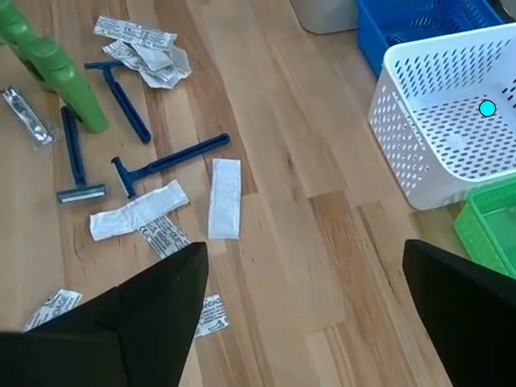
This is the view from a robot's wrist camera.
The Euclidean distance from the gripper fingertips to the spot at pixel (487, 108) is 400 mm.
